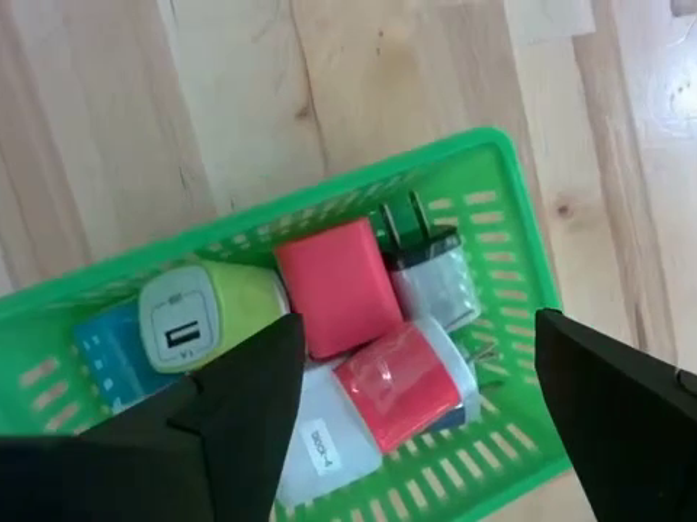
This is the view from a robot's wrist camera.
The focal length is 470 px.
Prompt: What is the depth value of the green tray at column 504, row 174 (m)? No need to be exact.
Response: The camera is 0.14 metres from the green tray at column 504, row 174.

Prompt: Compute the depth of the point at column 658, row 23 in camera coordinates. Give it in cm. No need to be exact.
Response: 21 centimetres from the camera.

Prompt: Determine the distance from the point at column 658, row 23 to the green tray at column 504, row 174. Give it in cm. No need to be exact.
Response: 15 centimetres or so.

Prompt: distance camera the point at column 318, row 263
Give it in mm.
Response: I'd say 152 millimetres.

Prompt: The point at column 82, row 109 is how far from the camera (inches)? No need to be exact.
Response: Looks like 7 inches.

